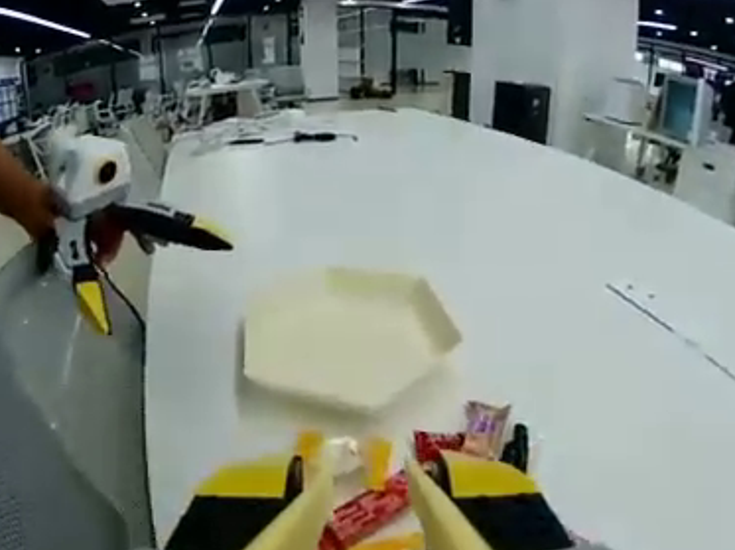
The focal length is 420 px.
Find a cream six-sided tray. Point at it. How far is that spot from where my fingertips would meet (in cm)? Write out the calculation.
Where the fingertips would meet: at (405, 445), depth ~ 12.8 cm
Cream six-sided tray: at (343, 340), depth ~ 42.0 cm
Ahead = object depth - fingertip depth = 42.0 - 12.8 = 29.2 cm
Right of the fingertips ~ -3.8 cm
Down from the fingertips ~ 1.0 cm
Straight-line distance = sqrt(ahead**2 + right**2 + down**2) = sqrt(29.2**2 + (-3.8)**2 + 1.0**2) = 29.5 cm
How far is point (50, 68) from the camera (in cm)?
460.0
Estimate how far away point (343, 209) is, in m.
0.745
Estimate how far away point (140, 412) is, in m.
0.345
